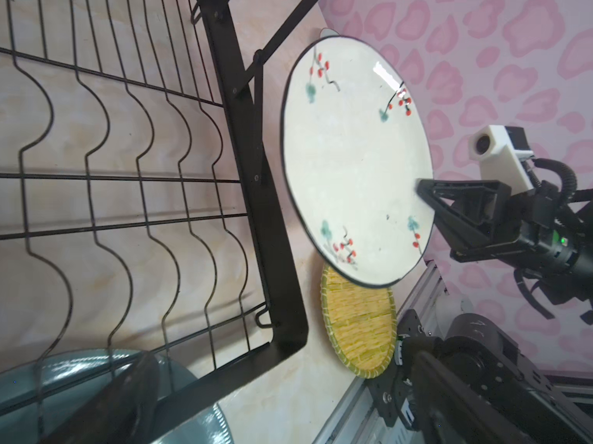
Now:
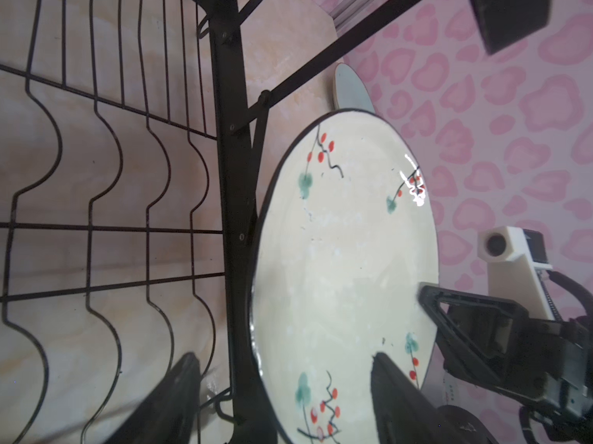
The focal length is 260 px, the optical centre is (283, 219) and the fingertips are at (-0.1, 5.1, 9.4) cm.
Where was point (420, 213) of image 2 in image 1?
[410, 123]
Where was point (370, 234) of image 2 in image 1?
[367, 135]
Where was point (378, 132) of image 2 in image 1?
[364, 55]
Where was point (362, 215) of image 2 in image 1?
[359, 120]
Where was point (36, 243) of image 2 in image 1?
[104, 195]
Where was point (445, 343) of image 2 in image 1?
[442, 222]
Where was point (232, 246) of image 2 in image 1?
[249, 189]
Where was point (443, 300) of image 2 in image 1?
[437, 189]
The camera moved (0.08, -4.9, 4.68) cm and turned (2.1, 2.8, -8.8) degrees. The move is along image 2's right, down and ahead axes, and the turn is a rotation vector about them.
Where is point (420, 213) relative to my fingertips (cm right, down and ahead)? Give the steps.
Same point in image 1: (410, 123)
Lens distortion: small, but non-square pixels can throw off triangulation
Estimated depth ≈ 22.0 cm
Right of the camera = (x − centre x) × depth ÷ focal length = (420 − 283) × 22.0 ÷ 260 = 11.6 cm
Down from the camera = (y − centre y) × depth ÷ focal length = (213 − 219) × 22.0 ÷ 260 = -0.5 cm
Offset = (right, down, depth) − fingertips = (11.6, -0.5, 22.0) − (-0.1, 5.1, 9.4) = (11.7, -5.6, 12.6) cm
Between the fingers? no
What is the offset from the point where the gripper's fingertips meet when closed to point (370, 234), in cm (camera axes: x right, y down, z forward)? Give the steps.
Same point in image 1: (367, 135)
Lens distortion: small, but non-square pixels can throw off triangulation
Estimated depth ≈ 18.3 cm
Right of the camera = (x − centre x) × depth ÷ focal length = (370 − 283) × 18.3 ÷ 260 = 6.1 cm
Down from the camera = (y − centre y) × depth ÷ focal length = (234 − 219) × 18.3 ÷ 260 = 1.1 cm
Offset = (right, down, depth) − fingertips = (6.1, 1.1, 18.3) − (-0.1, 5.1, 9.4) = (6.2, -4.0, 8.9) cm
Between the fingers? no
